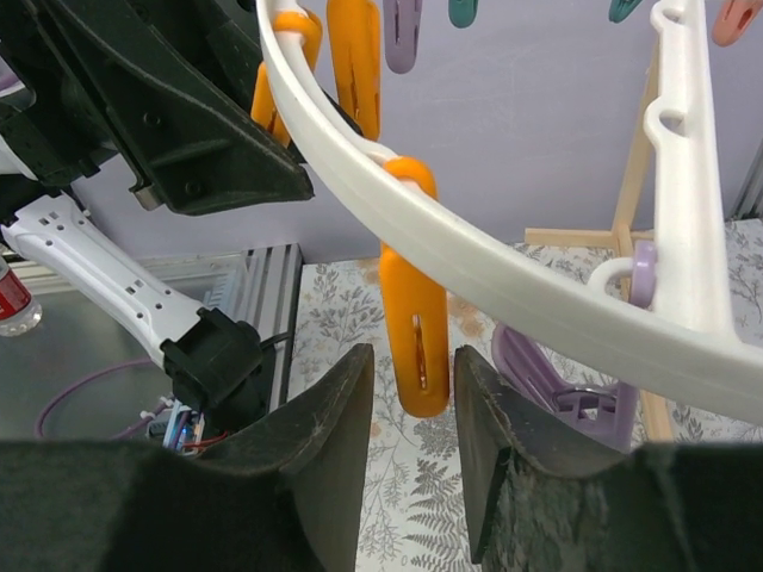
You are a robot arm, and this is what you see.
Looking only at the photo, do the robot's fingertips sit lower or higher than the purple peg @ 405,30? lower
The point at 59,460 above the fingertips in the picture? no
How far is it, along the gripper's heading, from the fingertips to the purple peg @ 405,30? 17.2 centimeters
